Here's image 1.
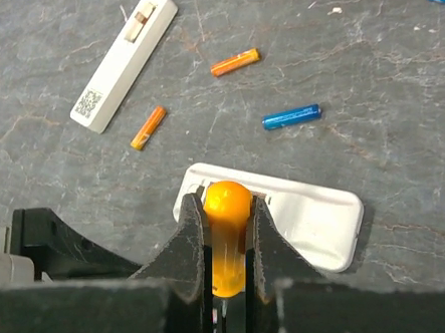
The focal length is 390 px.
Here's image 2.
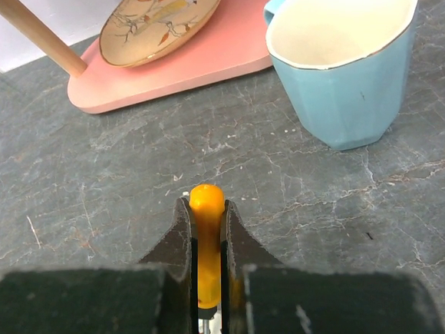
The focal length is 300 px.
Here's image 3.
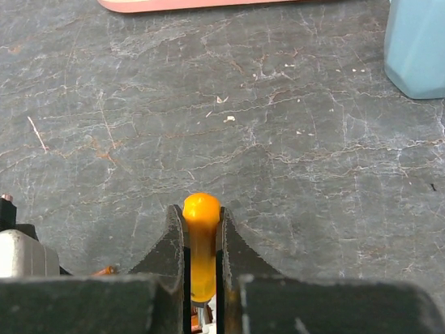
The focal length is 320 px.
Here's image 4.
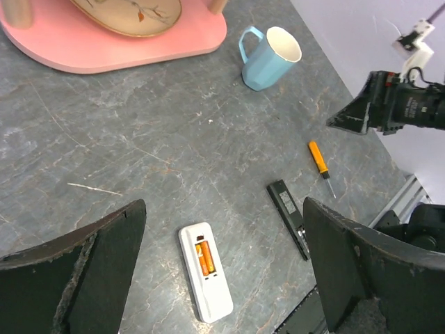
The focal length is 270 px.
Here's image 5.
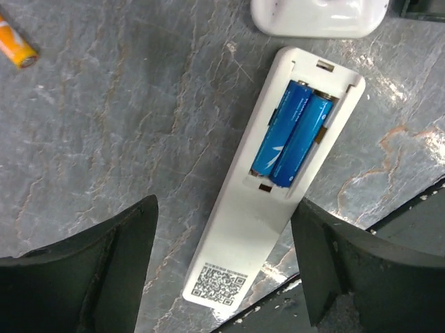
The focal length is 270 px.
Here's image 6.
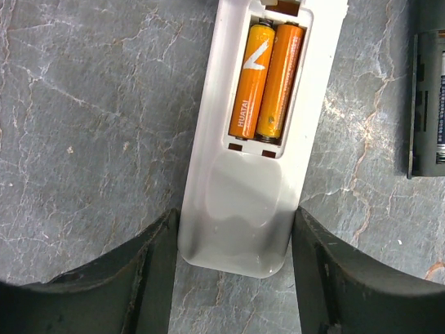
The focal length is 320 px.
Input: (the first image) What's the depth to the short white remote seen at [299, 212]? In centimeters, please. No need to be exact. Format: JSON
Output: {"value_cm": 24}
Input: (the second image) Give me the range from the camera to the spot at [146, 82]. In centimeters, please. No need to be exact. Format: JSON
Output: {"value_cm": 38}
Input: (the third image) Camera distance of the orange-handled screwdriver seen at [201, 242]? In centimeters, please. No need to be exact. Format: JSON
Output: {"value_cm": 13}
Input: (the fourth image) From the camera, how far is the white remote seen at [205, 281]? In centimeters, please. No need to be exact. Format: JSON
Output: {"value_cm": 37}
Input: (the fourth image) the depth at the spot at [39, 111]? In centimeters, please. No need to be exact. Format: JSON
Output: {"value_cm": 37}
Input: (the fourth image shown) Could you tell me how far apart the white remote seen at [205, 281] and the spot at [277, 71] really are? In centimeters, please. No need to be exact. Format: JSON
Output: {"value_cm": 39}
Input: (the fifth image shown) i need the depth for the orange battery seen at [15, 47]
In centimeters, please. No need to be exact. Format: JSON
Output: {"value_cm": 12}
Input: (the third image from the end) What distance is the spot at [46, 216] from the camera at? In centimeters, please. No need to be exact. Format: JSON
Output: {"value_cm": 33}
